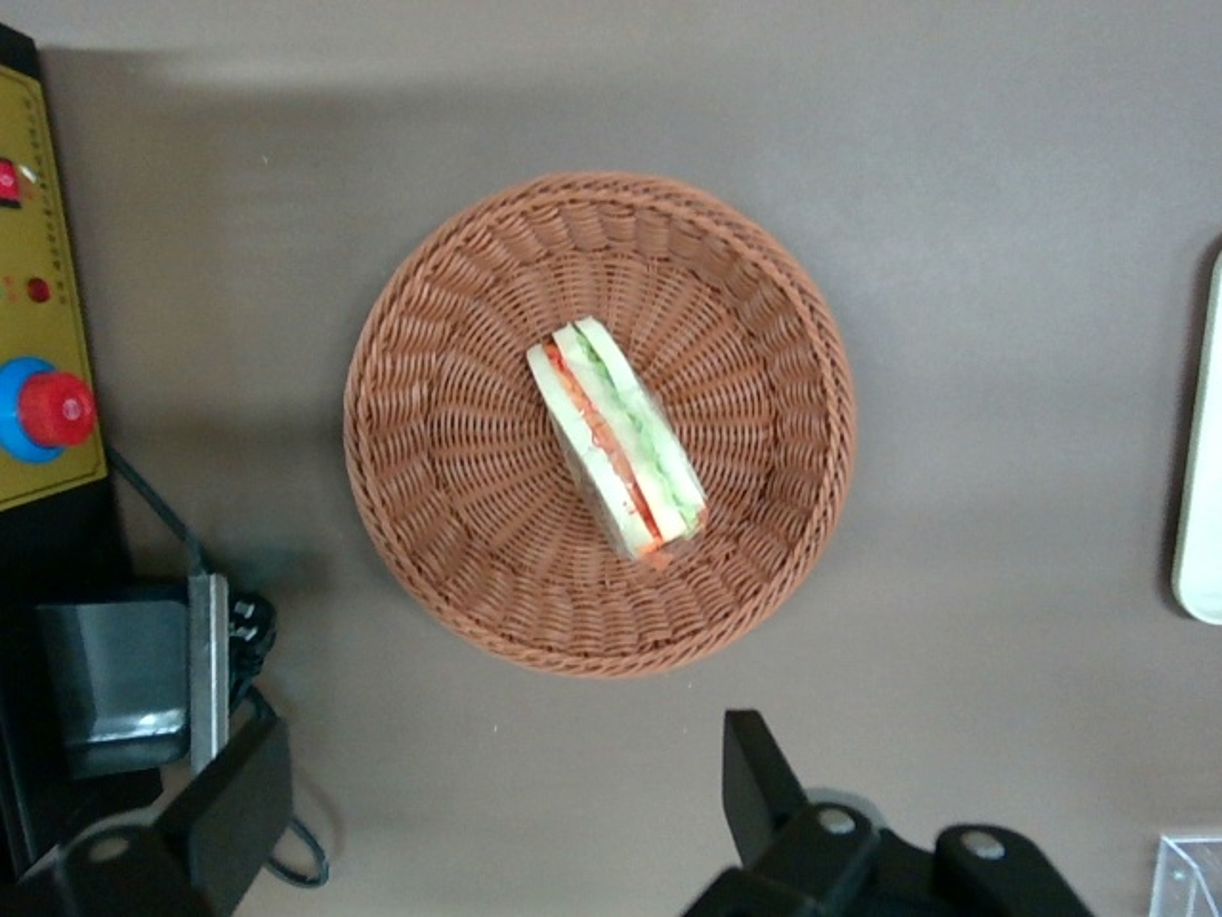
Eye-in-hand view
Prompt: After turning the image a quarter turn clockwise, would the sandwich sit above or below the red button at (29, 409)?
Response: Below

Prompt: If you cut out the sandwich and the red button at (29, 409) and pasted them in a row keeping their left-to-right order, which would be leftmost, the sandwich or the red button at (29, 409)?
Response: The red button

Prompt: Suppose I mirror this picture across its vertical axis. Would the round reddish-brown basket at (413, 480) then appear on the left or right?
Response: Right

